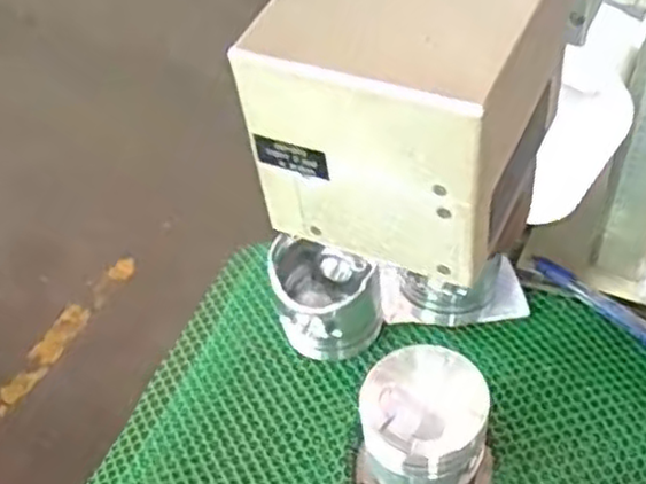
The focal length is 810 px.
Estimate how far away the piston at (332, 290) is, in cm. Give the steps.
Opposite edges: (318, 243), (319, 361)
True span ≈ 10.3 cm
Apparent span = √((319 − 318)² + (361 − 243)²) = 118 px
Distance = focal length × true span ÷ apparent span = 810 × 10.3 ÷ 118 = 70.7 cm
